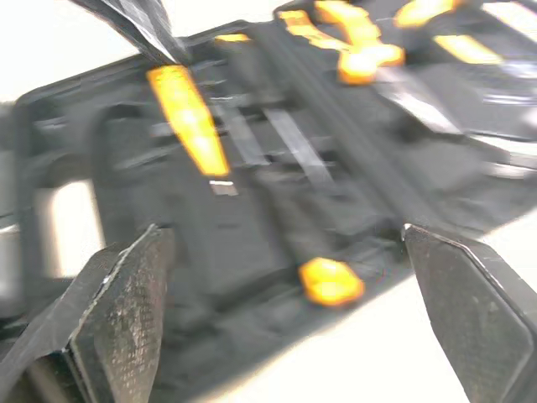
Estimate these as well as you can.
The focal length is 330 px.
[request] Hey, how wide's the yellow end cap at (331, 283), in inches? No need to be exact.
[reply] Close to 1 in.
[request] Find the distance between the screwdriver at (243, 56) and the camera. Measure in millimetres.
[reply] 243 mm from the camera.
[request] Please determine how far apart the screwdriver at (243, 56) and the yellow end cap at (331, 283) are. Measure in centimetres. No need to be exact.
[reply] Around 18 cm, point to point.
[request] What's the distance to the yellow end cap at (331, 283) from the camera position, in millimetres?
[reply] About 156 mm from the camera.
